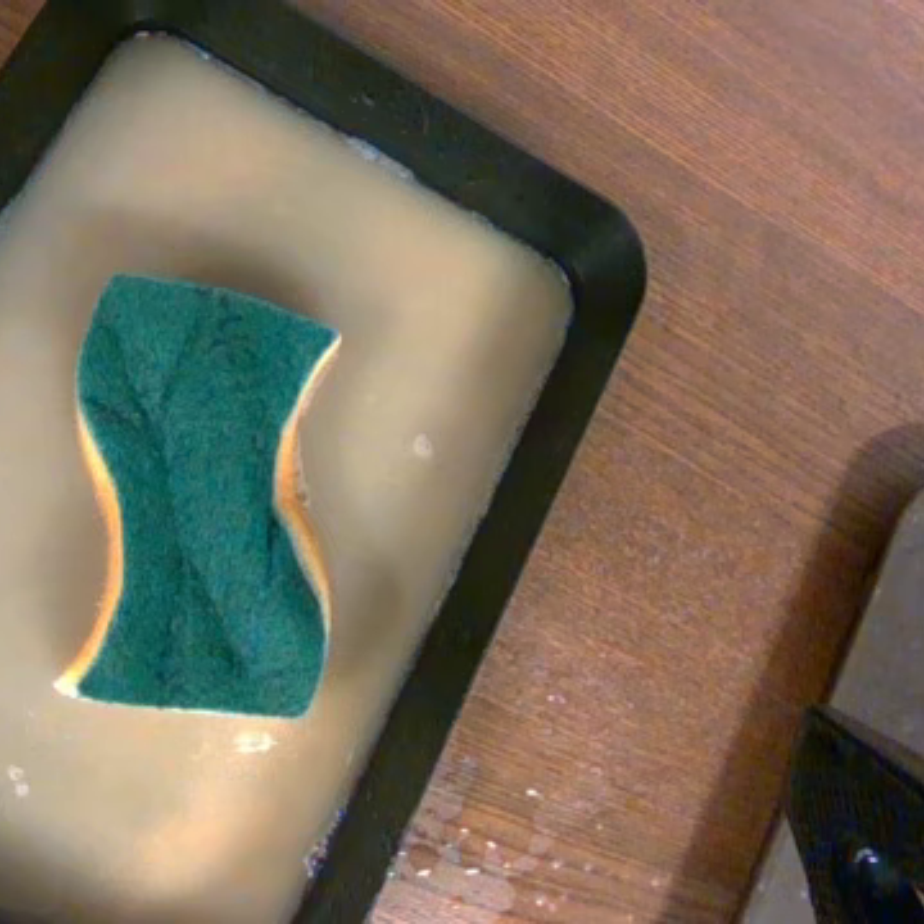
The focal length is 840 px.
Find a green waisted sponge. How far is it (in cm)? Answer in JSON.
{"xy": [201, 363], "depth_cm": 22.9}
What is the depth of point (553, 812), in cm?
27.1
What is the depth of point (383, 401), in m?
0.271
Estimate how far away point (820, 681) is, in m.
0.300
